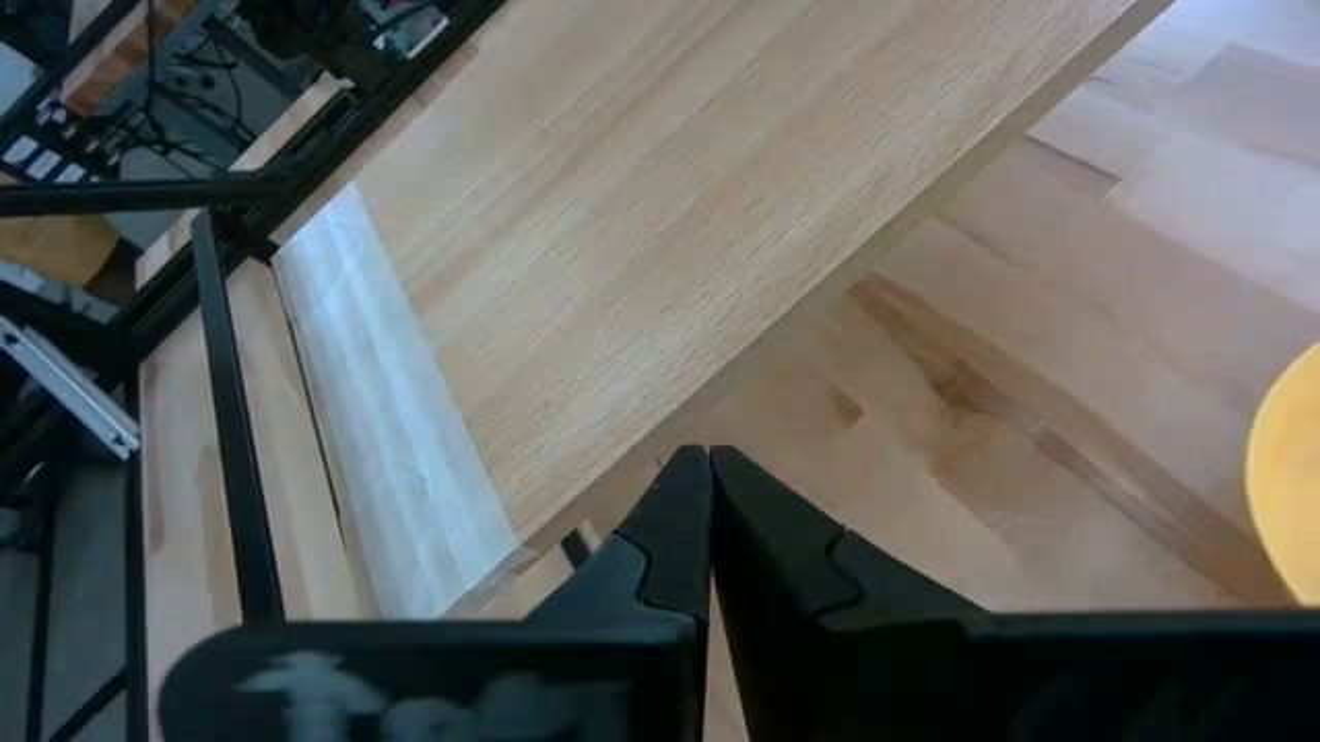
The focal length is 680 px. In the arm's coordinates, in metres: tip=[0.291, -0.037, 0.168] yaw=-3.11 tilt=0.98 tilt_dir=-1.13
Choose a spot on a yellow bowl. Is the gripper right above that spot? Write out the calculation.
Yellow bowl: at (1285, 429)
Where the gripper would land: (934, 630)
Offset right in the image: about 0.110 m
Offset up in the image: about 0.043 m
Image right, in the arm's axes = (cos(yaw), sin(yaw)) = (cos(-3.11), sin(-3.11)) = (-1.000, -0.032)
Image up, in the arm's axes = (-sin(yaw), cos(yaw)) = (0.032, -1.000)
Move = offset right * image right + offset up * image up = 0.110 * (-1.000, -0.032) + 0.043 * (0.032, -1.000) = (-0.109, -0.047) m
Goal = tip + move = (0.291, -0.037) + (-0.109, -0.047) = (0.182, -0.084) m
Distance to move = sqrt((-0.109)^2 + (-0.047)^2) = 0.119 m
Lined up (within 0.02 m)? 0.119 >= 0.02, so no
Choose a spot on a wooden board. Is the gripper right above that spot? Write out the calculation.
Wooden board: at (675, 155)
Where the gripper would land: (934, 630)
Offset right in the image: about -0.023 m
Offset up in the image: about 0.115 m
Image right, in the arm's axes = (cos(yaw), sin(yaw)) = (cos(-3.11), sin(-3.11)) = (-1.000, -0.032)
Image up, in the arm's axes = (-sin(yaw), cos(yaw)) = (0.032, -1.000)
Move = offset right * image right + offset up * image up = -0.023 * (-1.000, -0.032) + 0.115 * (0.032, -1.000) = (0.027, -0.114) m
Goal = tip + move = (0.291, -0.037) + (0.027, -0.114) = (0.318, -0.151) m
Distance to move = sqrt(0.027^2 + (-0.114)^2) = 0.117 m
Lined up (within 0.02 m)? 0.117 >= 0.02, so no
